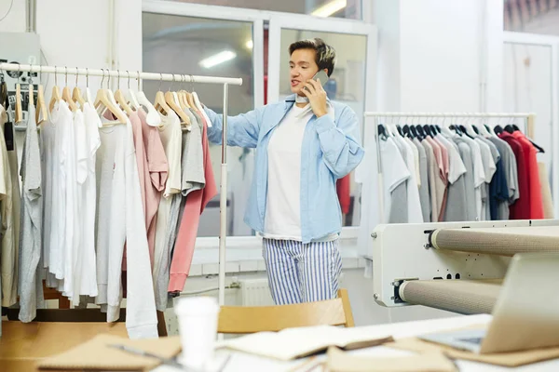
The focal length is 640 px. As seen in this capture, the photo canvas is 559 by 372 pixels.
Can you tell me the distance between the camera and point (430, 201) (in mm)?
3434

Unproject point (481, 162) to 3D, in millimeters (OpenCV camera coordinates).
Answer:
(1095, -129, 3475)

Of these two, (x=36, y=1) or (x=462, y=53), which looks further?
(x=462, y=53)

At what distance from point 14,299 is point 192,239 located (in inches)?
25.6

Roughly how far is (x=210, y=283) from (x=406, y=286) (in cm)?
158

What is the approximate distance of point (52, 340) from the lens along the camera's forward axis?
88.6 inches

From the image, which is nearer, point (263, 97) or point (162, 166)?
point (162, 166)

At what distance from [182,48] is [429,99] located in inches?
61.7

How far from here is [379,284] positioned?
2258mm

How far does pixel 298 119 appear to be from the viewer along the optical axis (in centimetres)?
274

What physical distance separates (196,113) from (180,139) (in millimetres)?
150

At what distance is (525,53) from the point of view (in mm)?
4605

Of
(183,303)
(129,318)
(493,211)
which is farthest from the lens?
(493,211)

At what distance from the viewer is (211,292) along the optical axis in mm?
3543

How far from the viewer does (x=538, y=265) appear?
1115 mm

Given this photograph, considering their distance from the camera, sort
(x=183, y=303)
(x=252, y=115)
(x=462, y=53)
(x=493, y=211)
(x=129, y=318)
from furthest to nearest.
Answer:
1. (x=462, y=53)
2. (x=493, y=211)
3. (x=252, y=115)
4. (x=129, y=318)
5. (x=183, y=303)

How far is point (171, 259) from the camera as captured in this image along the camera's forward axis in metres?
2.39

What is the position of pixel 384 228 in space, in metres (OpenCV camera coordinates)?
(0.37, 0.15, 2.23)

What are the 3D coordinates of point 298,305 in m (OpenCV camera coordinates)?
(0.05, 0.32, 1.71)

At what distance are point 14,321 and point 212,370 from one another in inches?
62.8

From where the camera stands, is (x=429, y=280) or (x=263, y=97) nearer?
(x=429, y=280)

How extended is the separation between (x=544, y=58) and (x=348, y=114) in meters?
2.57

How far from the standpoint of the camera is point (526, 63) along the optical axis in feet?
15.1
